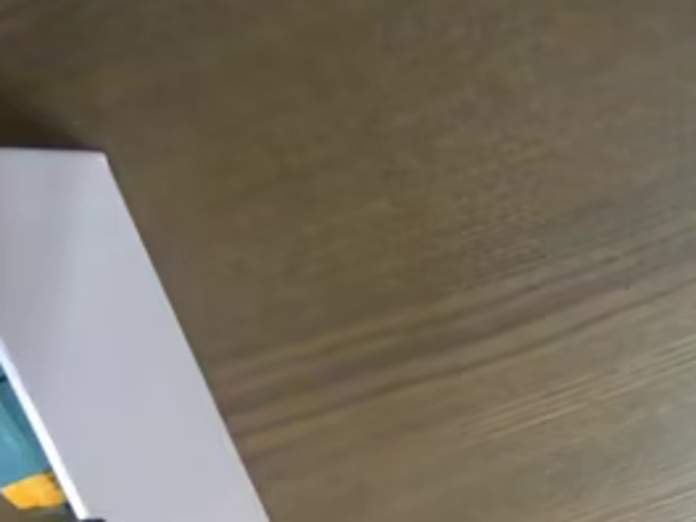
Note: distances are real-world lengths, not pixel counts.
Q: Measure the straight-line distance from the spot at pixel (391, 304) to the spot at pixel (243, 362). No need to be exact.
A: About 6 centimetres.
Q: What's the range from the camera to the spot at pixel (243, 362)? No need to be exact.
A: About 33 centimetres.
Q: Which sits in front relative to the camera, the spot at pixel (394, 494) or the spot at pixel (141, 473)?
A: The spot at pixel (141, 473).
